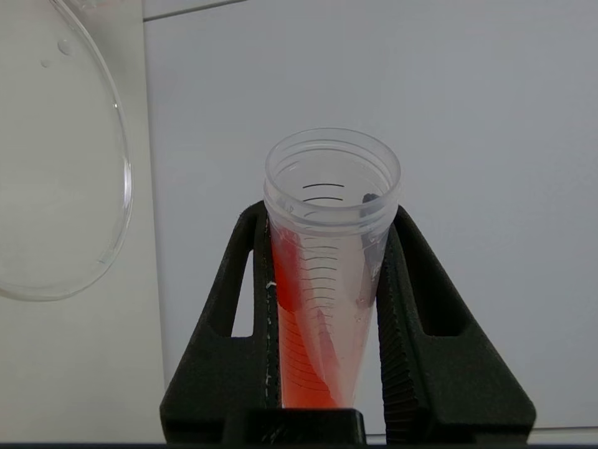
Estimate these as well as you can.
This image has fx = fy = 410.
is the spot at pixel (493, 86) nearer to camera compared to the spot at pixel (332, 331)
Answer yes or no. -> no
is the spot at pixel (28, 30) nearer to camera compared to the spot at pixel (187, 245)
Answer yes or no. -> yes
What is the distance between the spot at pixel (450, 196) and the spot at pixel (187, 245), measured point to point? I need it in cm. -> Around 23.2 cm.
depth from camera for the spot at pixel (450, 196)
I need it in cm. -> 33.9 cm.
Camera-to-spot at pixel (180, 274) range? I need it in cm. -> 36.4 cm, roughly.
